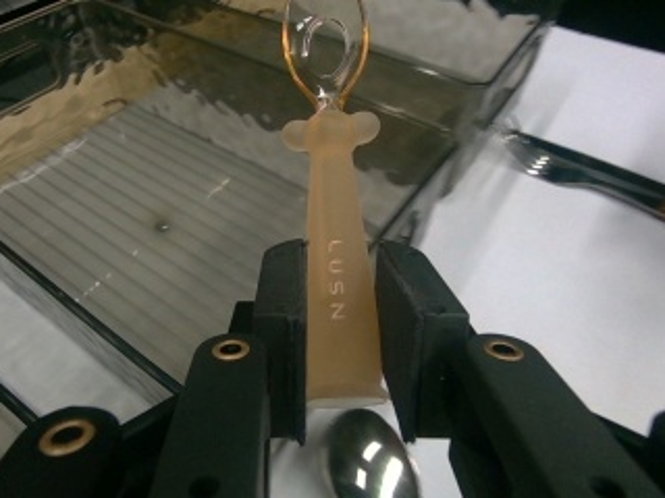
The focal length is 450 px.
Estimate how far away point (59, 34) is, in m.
0.284
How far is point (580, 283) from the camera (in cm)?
24.0
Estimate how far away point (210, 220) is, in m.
0.263
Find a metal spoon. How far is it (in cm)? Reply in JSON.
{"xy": [368, 465], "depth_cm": 16.7}
